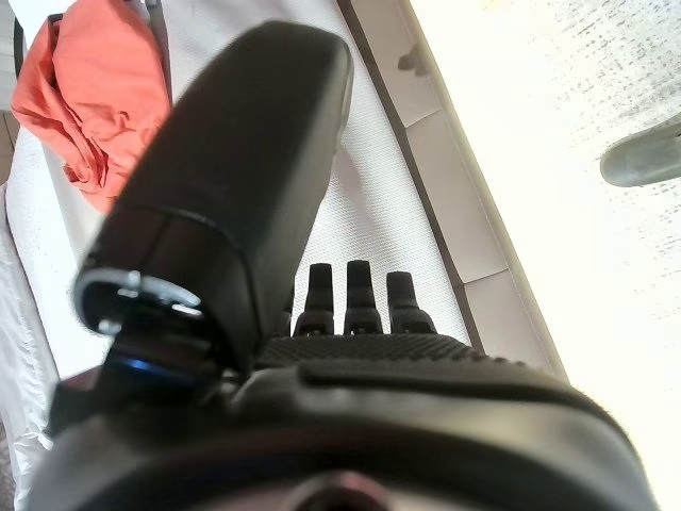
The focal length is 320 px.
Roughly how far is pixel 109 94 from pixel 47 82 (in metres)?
0.073

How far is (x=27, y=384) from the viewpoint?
0.896 metres

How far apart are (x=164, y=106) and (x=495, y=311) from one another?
1.601ft

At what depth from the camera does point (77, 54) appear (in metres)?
0.370

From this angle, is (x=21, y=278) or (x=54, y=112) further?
(x=21, y=278)

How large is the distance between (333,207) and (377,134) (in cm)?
12.2

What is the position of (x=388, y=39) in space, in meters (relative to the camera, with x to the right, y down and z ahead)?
(0.106, -0.307, 0.477)

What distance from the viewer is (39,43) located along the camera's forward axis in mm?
380

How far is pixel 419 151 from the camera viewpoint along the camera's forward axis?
444mm

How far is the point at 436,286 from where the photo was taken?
41.2cm

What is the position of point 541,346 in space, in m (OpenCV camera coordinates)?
(0.300, 0.125, 0.440)

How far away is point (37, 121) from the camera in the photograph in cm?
40.3

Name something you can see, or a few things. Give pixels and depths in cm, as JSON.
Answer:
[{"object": "red garment", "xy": [96, 89], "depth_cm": 39.0}]

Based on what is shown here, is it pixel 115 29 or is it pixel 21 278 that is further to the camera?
pixel 21 278

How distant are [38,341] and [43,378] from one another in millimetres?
104

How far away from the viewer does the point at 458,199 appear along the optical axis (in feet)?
1.451

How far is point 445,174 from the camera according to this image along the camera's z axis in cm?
44.3
